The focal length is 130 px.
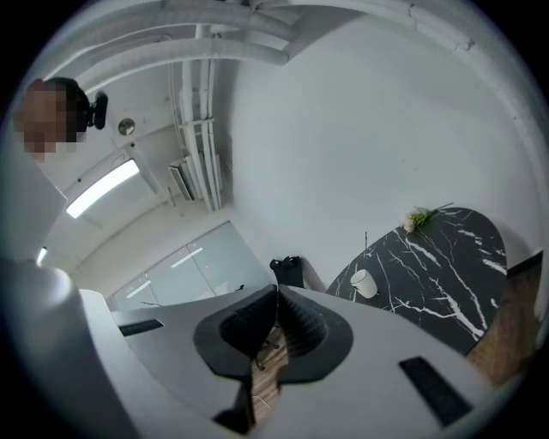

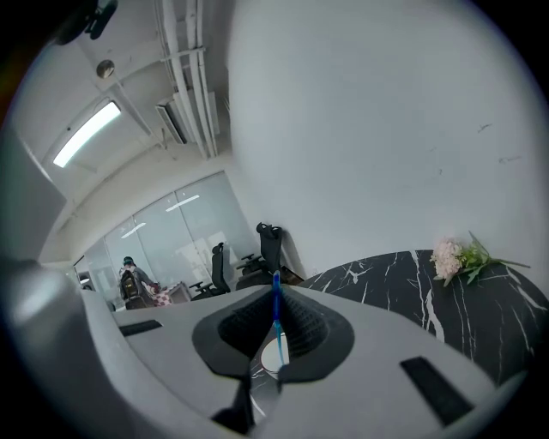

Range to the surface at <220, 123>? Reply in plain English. Relative to the camera, the surface at <220, 123> sits at a depth of 7.0 ft.
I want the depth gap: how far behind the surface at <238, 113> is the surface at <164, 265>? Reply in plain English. Taking the surface at <238, 113> as the reference, the surface at <164, 265> is farther away by 2.6 ft.
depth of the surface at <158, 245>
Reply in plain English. The z-distance from the camera to the surface at <158, 245> is 6.7 ft.
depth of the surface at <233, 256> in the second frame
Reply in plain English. The surface at <233, 256> in the second frame lies at roughly 7.9 ft from the camera.
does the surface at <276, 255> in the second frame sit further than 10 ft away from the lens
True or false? false
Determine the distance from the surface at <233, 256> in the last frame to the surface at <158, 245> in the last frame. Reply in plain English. The surface at <233, 256> in the last frame and the surface at <158, 245> in the last frame are 5.2 ft apart.
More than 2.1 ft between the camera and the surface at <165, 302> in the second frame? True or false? true
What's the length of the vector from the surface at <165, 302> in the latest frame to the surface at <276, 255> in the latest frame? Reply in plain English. The straight-line distance between the surface at <165, 302> in the latest frame and the surface at <276, 255> in the latest frame is 6.3 ft.
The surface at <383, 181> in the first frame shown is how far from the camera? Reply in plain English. The camera sees the surface at <383, 181> in the first frame shown at a depth of 2.0 ft.
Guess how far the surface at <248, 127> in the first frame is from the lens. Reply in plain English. The surface at <248, 127> in the first frame is at a depth of 4.2 ft.
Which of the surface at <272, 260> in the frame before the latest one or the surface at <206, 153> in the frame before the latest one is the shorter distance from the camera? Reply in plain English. The nearer to the camera, of the surface at <272, 260> in the frame before the latest one and the surface at <206, 153> in the frame before the latest one, is the surface at <206, 153> in the frame before the latest one.
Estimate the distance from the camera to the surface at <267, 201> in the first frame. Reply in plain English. Looking through the camera, the surface at <267, 201> in the first frame is about 5.8 ft away.
